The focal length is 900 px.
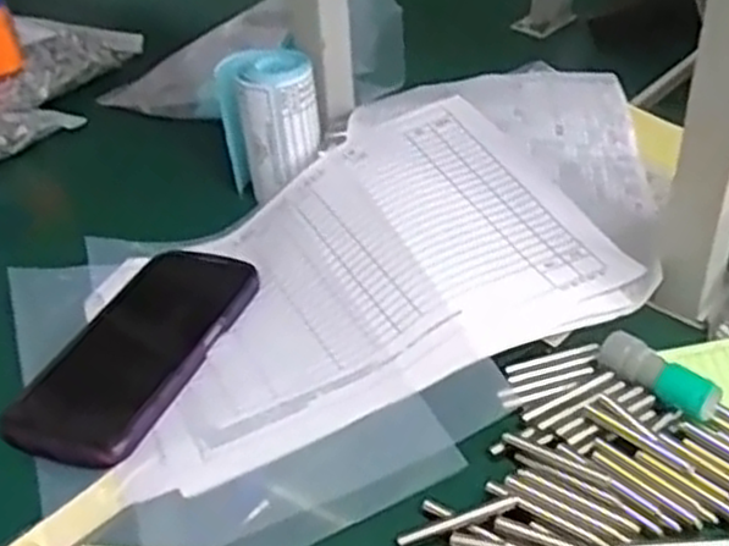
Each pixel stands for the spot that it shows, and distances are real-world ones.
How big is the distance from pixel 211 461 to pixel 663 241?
28.7 centimetres

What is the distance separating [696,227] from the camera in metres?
0.504

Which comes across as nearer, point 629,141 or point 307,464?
point 307,464

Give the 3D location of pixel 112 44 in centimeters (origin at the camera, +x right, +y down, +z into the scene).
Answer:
(-24.2, -22.0, 87.8)

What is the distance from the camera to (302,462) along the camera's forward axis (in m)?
0.463

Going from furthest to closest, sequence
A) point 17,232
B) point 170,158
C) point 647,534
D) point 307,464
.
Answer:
point 170,158 > point 17,232 > point 307,464 > point 647,534

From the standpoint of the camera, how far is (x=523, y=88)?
71.4 centimetres

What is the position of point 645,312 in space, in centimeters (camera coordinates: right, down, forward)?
(16.6, 2.3, 52.8)

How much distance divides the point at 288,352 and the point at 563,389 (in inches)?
6.22

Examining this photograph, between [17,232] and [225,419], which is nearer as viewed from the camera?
[225,419]

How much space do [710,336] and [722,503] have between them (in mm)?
126

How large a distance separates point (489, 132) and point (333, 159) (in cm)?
11.4

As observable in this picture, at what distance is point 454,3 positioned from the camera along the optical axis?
3.368 ft

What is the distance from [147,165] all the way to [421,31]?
31.8 cm

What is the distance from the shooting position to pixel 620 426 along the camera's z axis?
18.08 inches

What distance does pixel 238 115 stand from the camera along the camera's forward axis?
64.7cm

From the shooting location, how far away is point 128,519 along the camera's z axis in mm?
445

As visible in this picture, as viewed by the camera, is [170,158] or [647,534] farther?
[170,158]

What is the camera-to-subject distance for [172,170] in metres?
0.932

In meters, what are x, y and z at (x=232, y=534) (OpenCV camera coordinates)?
(-0.063, 0.125, 0.435)

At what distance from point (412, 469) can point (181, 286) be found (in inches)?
8.43

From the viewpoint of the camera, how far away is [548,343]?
1.686 feet

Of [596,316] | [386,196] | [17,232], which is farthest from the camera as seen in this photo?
[17,232]
